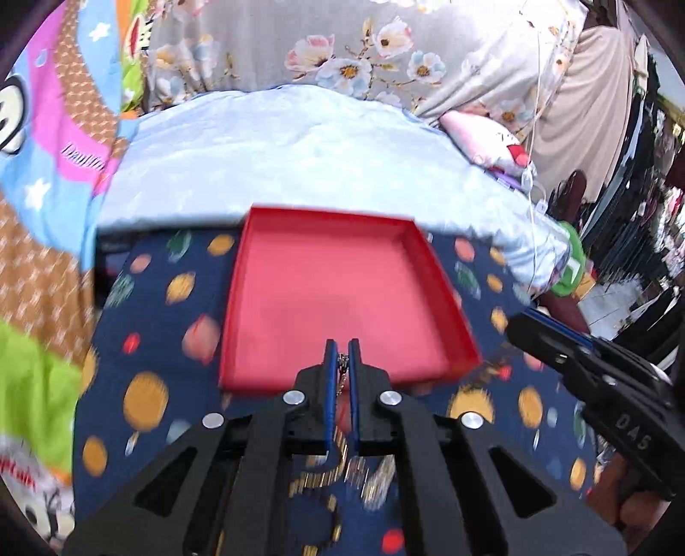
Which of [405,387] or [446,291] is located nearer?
[405,387]

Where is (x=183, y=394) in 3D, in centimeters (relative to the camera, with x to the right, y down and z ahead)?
(-15.0, 11.0, 19.9)

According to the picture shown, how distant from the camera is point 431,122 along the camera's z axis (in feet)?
3.25

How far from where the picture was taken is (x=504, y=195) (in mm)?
715

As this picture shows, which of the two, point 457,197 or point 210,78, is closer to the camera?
point 457,197

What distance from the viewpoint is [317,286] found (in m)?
0.32

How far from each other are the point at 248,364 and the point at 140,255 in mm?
238

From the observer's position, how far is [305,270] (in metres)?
0.34

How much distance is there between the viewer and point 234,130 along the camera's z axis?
1.801 feet

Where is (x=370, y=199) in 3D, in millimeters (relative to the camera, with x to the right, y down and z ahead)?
(47, -136, 434)

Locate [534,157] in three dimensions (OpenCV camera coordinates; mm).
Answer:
(950, -600, 942)

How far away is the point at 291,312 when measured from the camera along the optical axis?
289mm

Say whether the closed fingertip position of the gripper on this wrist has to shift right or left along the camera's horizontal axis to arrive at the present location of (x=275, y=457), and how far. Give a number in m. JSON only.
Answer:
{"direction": "left", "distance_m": 0.017}

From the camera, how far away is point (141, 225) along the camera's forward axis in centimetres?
29.8

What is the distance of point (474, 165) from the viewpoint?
825 millimetres

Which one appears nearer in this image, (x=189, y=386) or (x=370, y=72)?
(x=189, y=386)

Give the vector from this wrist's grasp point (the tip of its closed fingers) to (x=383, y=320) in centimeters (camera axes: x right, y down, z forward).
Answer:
(5.0, 1.5, 17.8)

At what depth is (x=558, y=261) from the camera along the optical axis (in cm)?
62.1

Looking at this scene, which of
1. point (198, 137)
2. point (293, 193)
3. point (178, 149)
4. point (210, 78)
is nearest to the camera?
point (293, 193)

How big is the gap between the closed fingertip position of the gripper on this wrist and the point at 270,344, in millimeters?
150

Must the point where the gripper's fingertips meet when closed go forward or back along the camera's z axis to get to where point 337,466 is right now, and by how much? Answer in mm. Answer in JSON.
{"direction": "forward", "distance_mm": 57}

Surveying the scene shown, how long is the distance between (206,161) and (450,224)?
0.47 meters

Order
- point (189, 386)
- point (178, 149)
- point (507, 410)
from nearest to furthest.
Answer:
1. point (189, 386)
2. point (507, 410)
3. point (178, 149)

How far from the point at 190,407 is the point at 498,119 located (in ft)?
4.79

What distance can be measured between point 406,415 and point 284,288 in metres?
0.26

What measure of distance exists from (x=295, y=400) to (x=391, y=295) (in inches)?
10.61

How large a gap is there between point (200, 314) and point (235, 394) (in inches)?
4.14
